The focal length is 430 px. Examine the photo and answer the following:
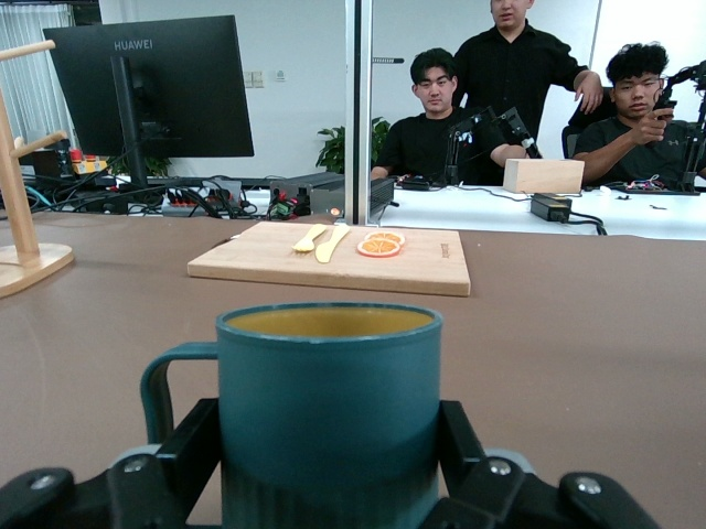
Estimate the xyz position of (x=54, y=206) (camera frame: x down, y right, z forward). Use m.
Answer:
(-0.135, -0.651, 0.914)

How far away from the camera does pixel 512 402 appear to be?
0.285 m

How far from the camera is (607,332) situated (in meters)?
0.384

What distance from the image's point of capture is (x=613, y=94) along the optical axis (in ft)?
4.617

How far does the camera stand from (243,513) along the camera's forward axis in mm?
125

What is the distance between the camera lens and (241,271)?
0.498 m

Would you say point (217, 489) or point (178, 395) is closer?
point (217, 489)

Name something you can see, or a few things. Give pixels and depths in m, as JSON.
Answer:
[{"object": "cup", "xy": [332, 407], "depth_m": 0.114}]

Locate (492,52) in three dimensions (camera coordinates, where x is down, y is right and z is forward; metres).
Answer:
(-0.815, 0.511, 1.595)

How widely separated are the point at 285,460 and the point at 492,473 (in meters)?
0.055

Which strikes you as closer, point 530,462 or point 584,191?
point 530,462

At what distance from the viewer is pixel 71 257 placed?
568 millimetres

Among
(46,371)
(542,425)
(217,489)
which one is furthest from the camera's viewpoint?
(46,371)

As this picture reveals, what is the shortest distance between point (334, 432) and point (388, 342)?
0.028 meters

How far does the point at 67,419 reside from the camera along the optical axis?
0.865ft

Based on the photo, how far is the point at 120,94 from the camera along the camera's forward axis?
1.033 meters

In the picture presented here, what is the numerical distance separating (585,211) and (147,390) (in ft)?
3.412

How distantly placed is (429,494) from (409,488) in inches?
0.51
